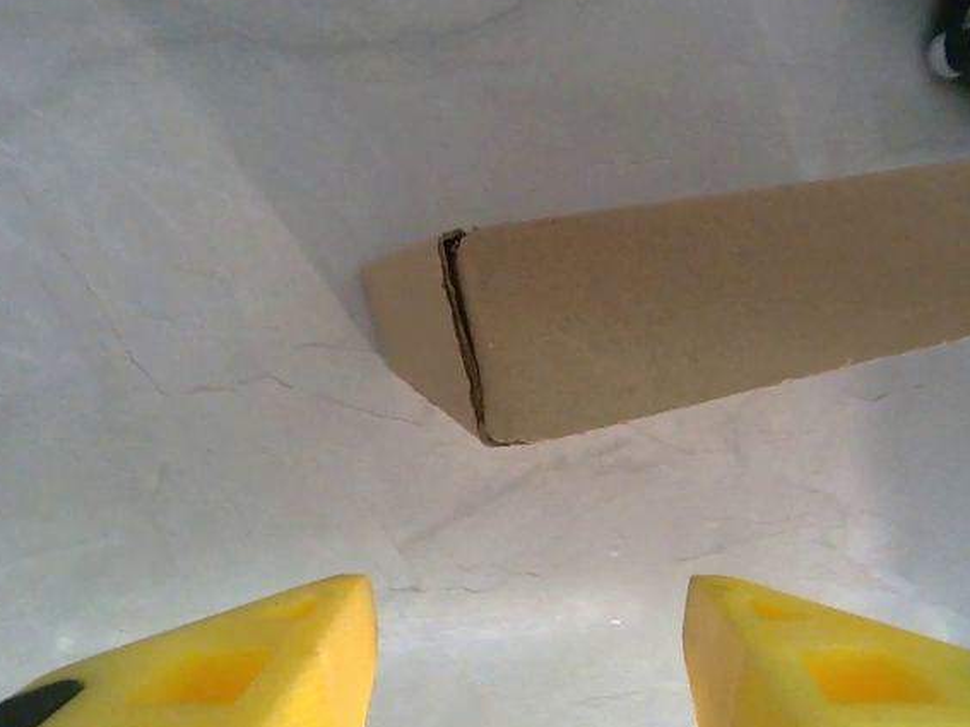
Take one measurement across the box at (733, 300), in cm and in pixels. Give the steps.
Actual span ≈ 4.0 cm
Endpoints: (718, 195), (746, 391)
Span in pixels = √((746 - 718)² + (391 - 195)²) = 198 px
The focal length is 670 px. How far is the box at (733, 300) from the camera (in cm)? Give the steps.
Distance from the camera = focal length · actual span / span in pixels = 670 · 4.0 / 198 = 13.5 cm
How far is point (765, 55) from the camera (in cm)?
29.9
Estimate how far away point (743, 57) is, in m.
0.295
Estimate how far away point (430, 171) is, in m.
0.256
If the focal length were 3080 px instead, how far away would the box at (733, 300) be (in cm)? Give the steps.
Distance from the camera = focal length · actual span / span in pixels = 3080 · 4.0 / 198 = 62.2 cm
